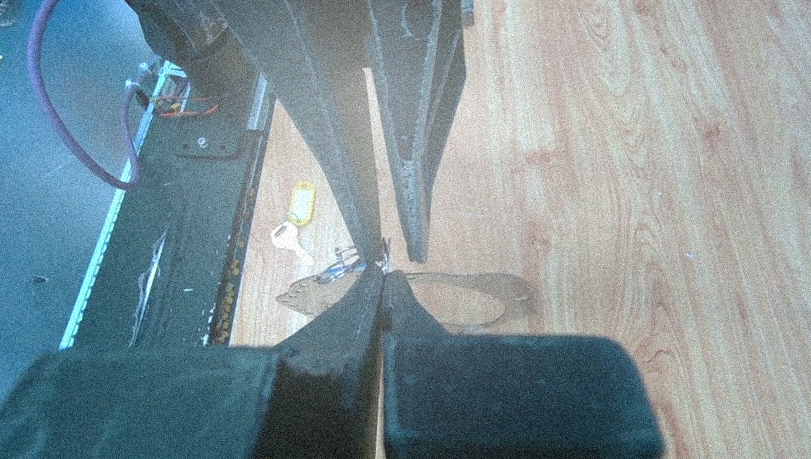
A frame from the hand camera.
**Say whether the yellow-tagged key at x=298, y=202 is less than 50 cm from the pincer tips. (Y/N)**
Y

